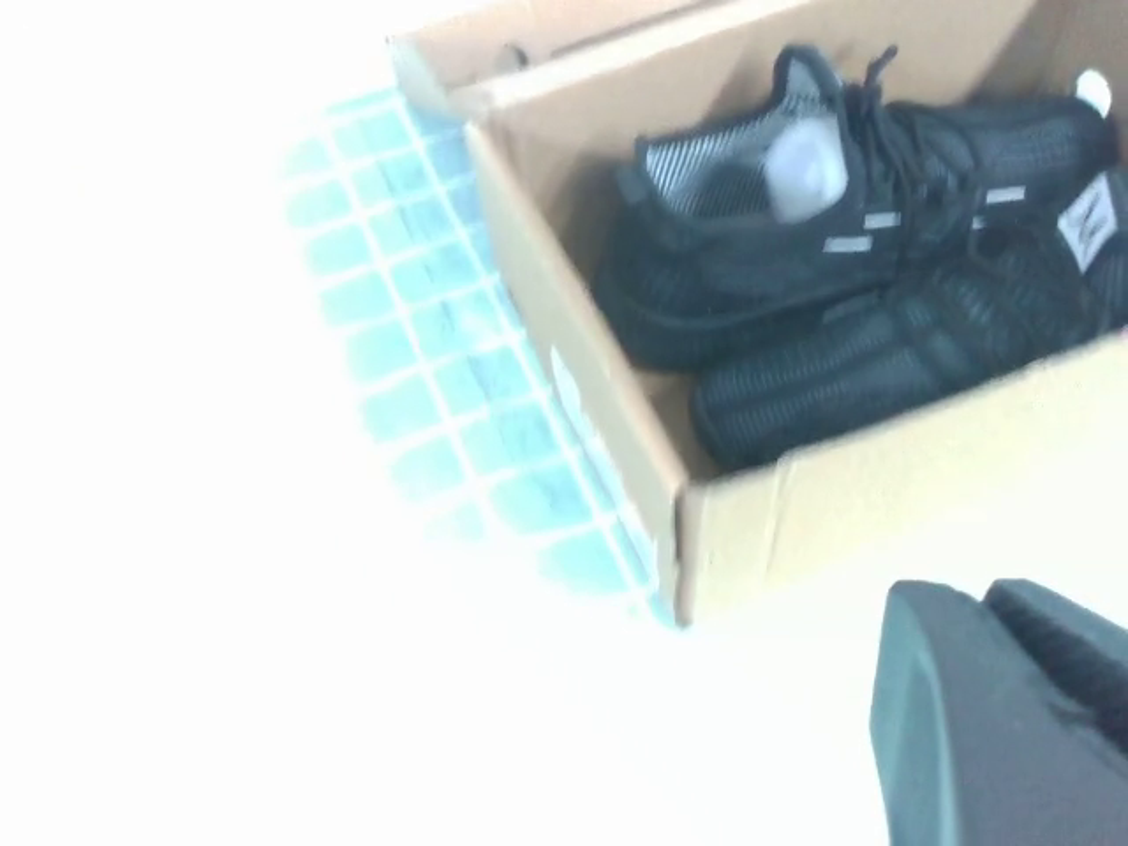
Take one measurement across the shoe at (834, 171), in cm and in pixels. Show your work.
Physical span: about 11.5 cm
Opposite edges: (779, 56), (888, 283)
Apparent span = sqrt((888 - 779)^2 + (283 - 56)^2) = 252 px
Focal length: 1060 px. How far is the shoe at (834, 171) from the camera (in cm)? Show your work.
Depth = focal length * physical span / apparent span = 1060 * 11.5 / 252 = 48.4 cm
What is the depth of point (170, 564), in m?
0.512
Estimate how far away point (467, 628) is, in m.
0.479
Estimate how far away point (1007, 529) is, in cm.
47.5
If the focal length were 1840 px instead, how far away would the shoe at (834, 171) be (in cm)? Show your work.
Depth = focal length * physical span / apparent span = 1840 * 11.5 / 252 = 84.0 cm
